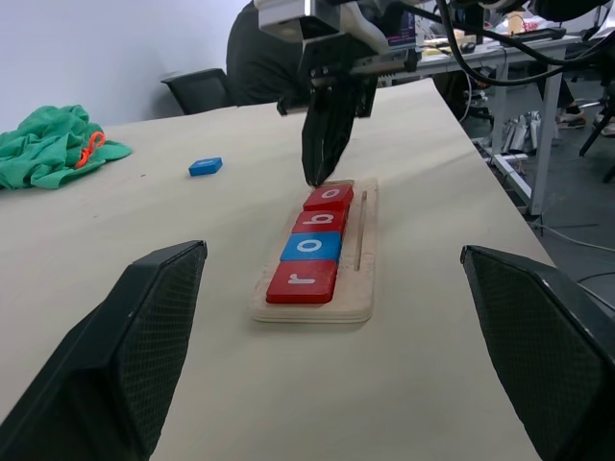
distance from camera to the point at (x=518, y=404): 7.6 cm
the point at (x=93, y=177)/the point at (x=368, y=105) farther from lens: the point at (x=93, y=177)
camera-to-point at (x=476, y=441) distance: 10.8 cm
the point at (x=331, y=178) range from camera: 32.1 cm
